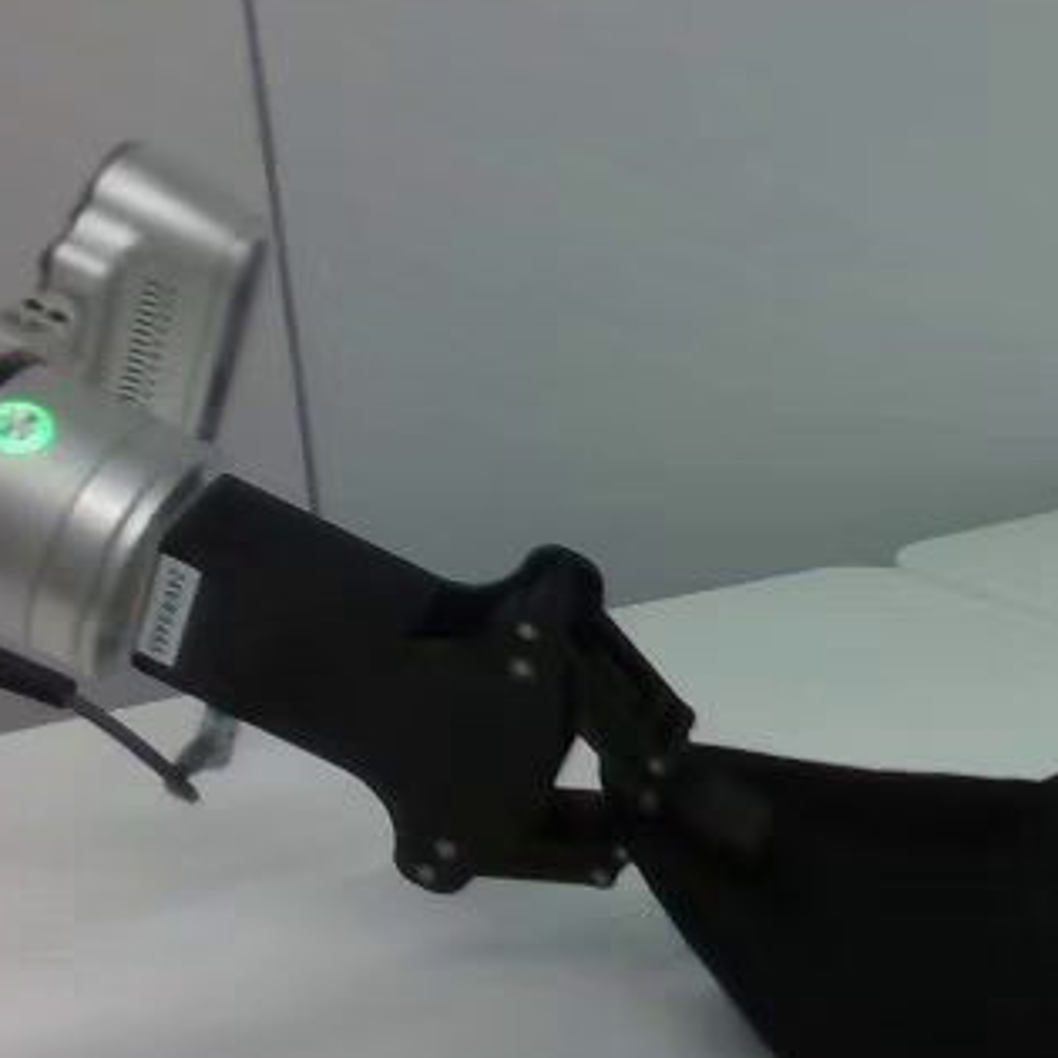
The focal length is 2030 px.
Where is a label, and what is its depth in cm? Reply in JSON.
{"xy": [172, 599], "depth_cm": 43.1}
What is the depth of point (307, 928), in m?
0.52
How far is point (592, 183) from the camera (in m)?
0.88
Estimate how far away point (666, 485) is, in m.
0.93
